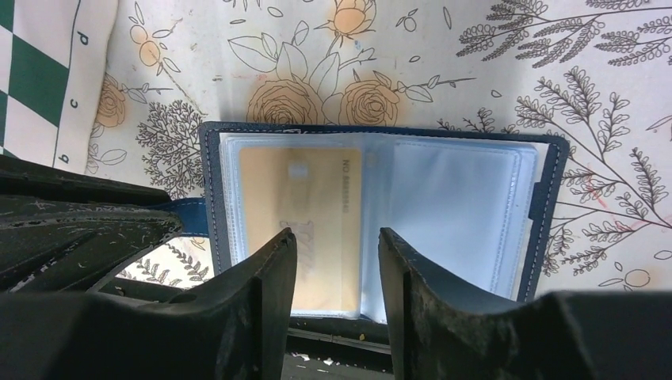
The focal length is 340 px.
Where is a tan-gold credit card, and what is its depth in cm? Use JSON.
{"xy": [299, 181], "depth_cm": 15.2}
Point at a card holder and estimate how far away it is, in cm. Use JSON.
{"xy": [458, 188], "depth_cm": 14.4}
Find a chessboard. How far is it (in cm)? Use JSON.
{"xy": [55, 31], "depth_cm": 17.8}
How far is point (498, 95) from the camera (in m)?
0.138
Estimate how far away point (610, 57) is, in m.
0.125
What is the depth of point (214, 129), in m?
0.151
